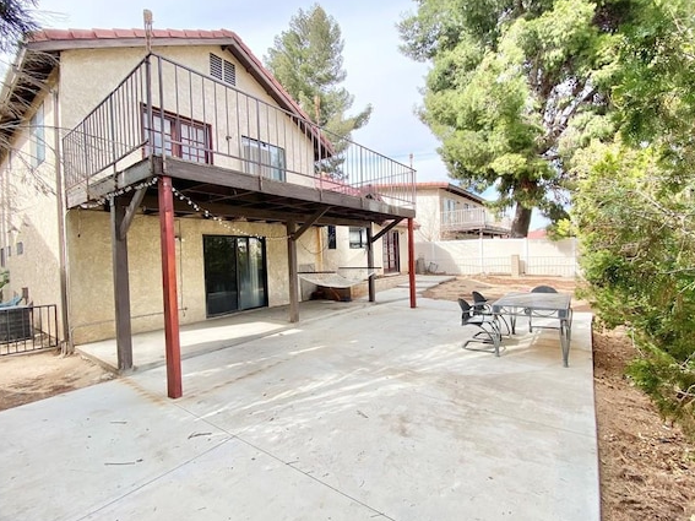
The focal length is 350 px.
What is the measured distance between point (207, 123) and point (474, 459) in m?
7.78

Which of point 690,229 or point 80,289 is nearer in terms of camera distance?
point 690,229

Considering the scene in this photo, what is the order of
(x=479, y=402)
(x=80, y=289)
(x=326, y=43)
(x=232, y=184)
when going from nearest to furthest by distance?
(x=479, y=402) < (x=232, y=184) < (x=80, y=289) < (x=326, y=43)

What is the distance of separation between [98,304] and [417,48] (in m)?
15.5

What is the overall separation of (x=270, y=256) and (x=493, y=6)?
1205 centimetres

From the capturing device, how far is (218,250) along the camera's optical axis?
8.03 meters

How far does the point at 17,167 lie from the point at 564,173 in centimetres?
1550

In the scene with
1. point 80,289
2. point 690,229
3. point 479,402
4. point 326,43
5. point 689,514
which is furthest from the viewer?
point 326,43

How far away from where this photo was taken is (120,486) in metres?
2.26

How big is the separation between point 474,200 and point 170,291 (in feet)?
78.1

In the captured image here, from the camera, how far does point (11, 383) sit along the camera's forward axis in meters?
4.52

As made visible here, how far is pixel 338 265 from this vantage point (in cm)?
1180

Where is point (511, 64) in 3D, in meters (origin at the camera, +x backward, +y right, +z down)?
(-11.33, 5.36, -6.39)

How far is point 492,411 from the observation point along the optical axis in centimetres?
308

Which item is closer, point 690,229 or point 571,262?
point 690,229

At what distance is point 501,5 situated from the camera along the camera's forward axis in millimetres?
12356

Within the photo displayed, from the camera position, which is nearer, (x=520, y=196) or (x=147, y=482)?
(x=147, y=482)

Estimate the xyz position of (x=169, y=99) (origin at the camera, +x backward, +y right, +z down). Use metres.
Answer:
(-7.06, -3.48, -3.15)

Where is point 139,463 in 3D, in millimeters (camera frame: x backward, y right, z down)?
(-2491, -1441, 1411)

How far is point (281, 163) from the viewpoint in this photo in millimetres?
9012

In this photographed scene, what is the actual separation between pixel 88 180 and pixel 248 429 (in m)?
4.38

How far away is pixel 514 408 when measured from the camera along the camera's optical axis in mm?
3114

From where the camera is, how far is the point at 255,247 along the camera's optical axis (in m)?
8.94
